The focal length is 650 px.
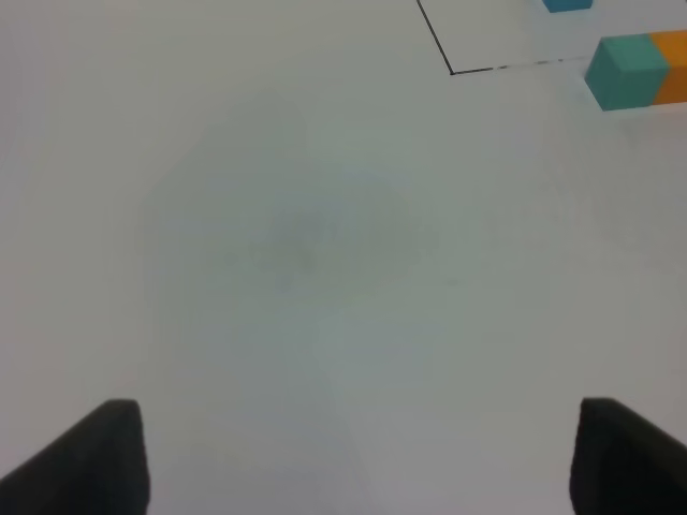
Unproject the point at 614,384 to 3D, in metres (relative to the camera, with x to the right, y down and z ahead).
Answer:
(0.156, 0.072, 0.386)

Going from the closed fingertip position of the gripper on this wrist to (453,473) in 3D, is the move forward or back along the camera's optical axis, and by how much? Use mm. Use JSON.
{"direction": "forward", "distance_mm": 224}

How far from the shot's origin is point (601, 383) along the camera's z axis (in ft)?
1.264

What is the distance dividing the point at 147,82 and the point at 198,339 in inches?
9.30

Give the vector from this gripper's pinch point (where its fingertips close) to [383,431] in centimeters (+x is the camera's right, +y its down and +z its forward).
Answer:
(1.5, 6.3, 23.5)

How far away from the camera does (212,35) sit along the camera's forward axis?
551 mm

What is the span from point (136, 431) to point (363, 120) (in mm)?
425

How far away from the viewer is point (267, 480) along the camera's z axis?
1.113 ft

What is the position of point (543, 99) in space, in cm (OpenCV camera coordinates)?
(15.7, -13.2, 53.1)

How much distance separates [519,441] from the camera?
1.180 ft

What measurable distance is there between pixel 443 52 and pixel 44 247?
35.3 cm

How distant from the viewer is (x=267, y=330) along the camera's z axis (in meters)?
0.390

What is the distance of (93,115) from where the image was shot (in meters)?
0.486

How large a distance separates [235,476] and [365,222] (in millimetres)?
187

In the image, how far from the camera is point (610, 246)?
1.468ft

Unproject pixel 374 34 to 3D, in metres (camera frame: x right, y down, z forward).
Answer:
(0.021, -0.196, 0.566)

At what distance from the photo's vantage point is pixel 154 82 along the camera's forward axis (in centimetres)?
51.2

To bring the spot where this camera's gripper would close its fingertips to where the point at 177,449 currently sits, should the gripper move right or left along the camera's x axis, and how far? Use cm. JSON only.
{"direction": "left", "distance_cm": 3.1}

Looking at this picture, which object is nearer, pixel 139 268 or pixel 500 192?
pixel 139 268

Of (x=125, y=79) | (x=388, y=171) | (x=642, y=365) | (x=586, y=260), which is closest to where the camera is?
(x=642, y=365)

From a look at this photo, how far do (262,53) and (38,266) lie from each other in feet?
0.832

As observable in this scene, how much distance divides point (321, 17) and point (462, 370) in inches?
13.81

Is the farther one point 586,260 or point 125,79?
point 125,79

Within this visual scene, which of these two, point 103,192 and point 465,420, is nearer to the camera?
point 465,420

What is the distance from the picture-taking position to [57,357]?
371 millimetres

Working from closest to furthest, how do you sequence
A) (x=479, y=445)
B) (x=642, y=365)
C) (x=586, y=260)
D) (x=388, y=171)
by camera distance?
(x=479, y=445), (x=642, y=365), (x=586, y=260), (x=388, y=171)

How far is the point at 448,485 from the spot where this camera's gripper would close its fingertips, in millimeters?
242
